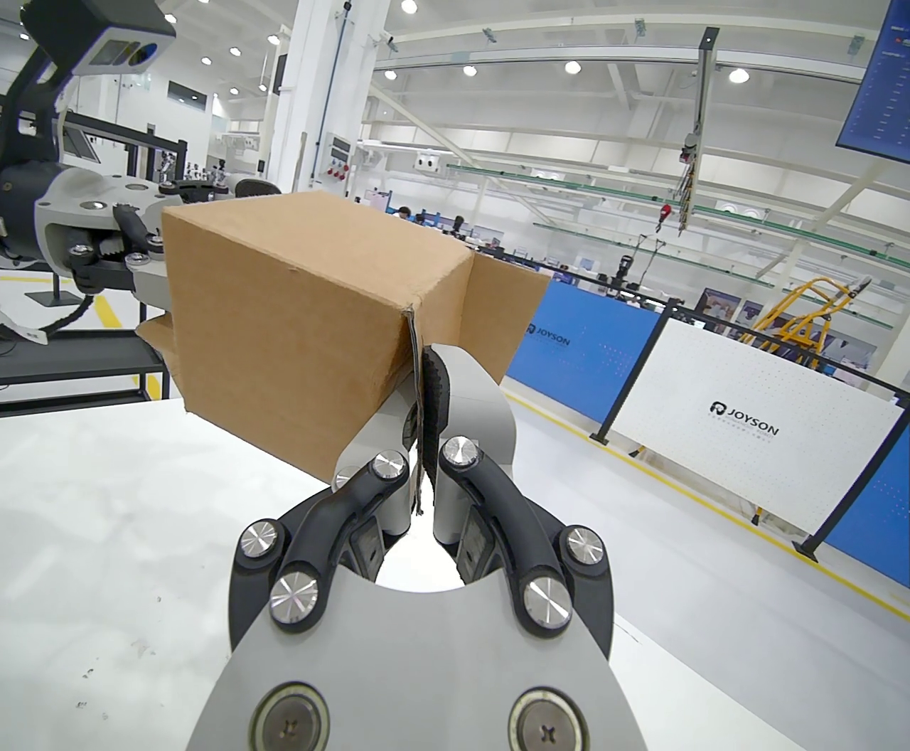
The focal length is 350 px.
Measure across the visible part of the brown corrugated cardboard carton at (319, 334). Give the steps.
Real span ≈ 10.9 cm
Edge pixels: (271, 453), (372, 209)
Span in pixels = √((372 - 271)² + (453 - 209)²) = 264 px
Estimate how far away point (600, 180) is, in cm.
497.7
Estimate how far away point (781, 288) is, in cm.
411.1
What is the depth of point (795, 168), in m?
3.642
